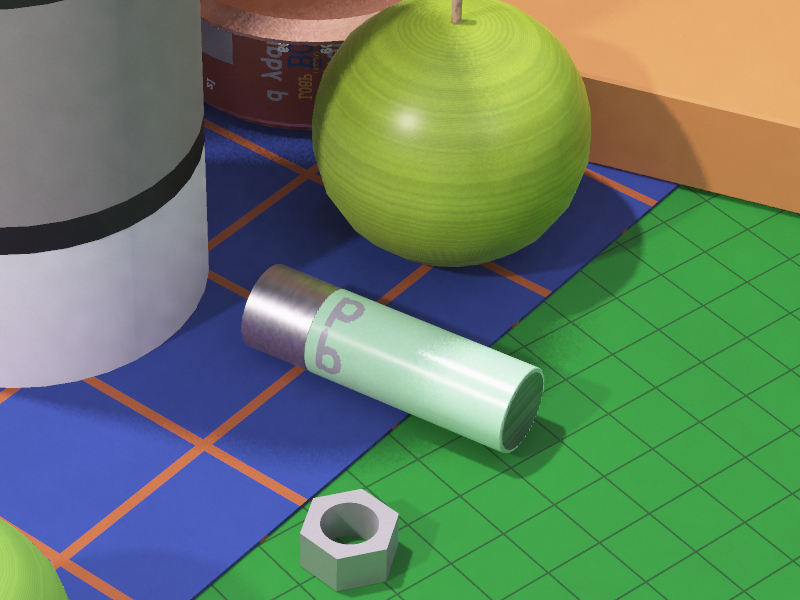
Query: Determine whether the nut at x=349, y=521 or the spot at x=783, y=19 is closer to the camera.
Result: The nut at x=349, y=521.
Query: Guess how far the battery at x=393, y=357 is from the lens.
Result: Approx. 58.1 cm.
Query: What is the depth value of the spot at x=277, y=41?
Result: Approx. 65.6 cm.
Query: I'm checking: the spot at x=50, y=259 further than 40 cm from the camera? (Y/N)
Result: Y.
